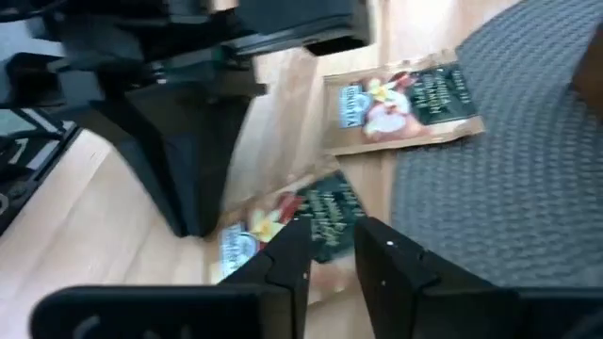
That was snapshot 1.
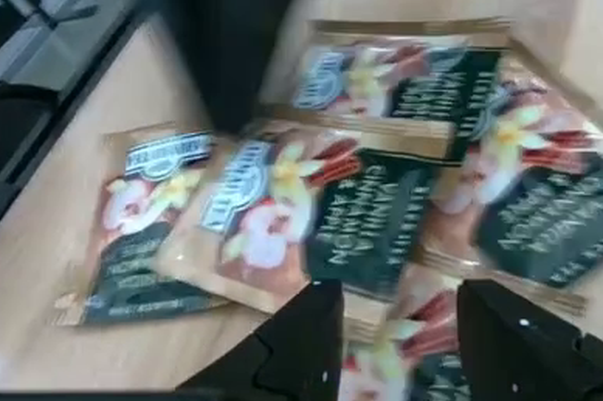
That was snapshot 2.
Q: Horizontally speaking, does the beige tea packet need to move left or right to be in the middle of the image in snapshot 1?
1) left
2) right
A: 1
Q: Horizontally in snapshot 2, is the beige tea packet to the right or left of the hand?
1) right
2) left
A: 2
